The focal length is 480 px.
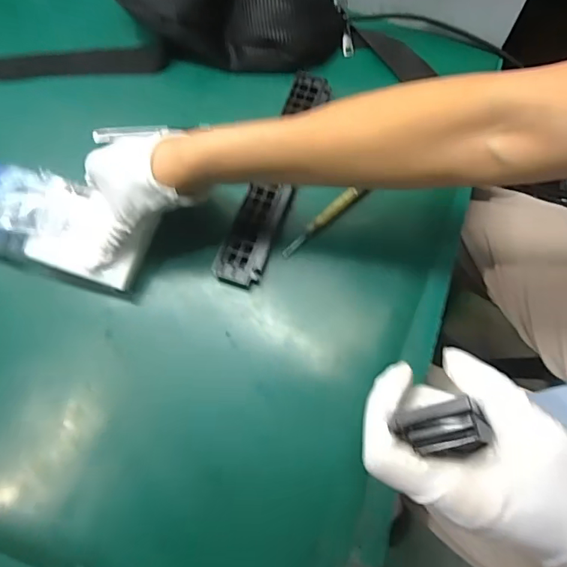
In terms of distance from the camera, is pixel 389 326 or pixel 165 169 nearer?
pixel 165 169

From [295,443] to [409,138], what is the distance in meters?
0.269

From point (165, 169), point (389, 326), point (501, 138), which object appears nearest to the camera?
point (501, 138)

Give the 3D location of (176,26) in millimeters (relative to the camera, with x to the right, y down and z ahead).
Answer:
(-105, -255, 451)

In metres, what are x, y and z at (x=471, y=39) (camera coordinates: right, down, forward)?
(0.208, -0.271, 0.486)

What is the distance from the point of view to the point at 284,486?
16.08 inches

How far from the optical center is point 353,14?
486 millimetres

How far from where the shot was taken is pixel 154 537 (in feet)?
1.276

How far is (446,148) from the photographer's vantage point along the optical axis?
286 millimetres

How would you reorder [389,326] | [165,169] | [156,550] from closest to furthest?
[165,169] → [156,550] → [389,326]

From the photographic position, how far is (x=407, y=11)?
0.473 meters

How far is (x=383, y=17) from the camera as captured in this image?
0.480 m

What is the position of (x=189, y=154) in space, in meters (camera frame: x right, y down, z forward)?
(-0.065, -0.092, 0.330)

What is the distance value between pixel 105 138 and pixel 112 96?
0.084 m

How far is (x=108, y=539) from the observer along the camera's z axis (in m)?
0.389

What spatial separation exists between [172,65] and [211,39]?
5.8 cm

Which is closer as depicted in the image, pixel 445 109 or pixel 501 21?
pixel 445 109

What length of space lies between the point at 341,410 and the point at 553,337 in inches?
9.26

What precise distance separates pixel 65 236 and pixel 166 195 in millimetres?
117

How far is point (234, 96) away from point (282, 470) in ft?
1.225

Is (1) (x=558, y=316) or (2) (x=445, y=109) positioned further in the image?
(1) (x=558, y=316)

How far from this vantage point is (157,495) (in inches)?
15.85

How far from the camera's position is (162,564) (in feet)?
1.256
